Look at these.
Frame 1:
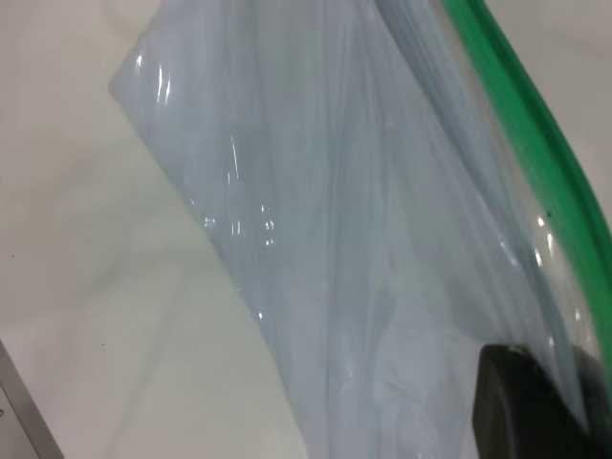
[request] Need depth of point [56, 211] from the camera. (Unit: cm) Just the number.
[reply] 37.3
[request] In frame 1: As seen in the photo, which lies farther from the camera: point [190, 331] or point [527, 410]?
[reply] point [190, 331]
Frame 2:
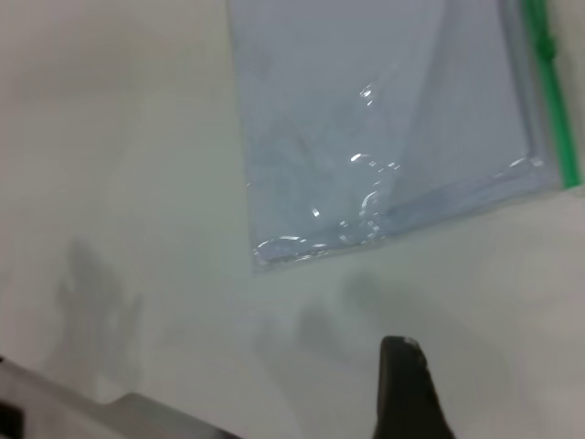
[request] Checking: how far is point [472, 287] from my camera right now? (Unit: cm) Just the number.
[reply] 31.4
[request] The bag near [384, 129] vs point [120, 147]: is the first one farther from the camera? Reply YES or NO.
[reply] NO
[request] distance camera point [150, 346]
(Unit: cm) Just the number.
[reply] 48.9
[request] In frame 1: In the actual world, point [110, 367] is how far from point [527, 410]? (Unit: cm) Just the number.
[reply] 30.0
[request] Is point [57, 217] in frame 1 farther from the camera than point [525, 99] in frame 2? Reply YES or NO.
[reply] YES
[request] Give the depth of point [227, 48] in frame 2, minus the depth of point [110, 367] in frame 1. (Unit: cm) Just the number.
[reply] 9.5
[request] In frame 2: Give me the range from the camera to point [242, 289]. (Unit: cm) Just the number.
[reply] 42.3
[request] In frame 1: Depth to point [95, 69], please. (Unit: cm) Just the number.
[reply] 37.7
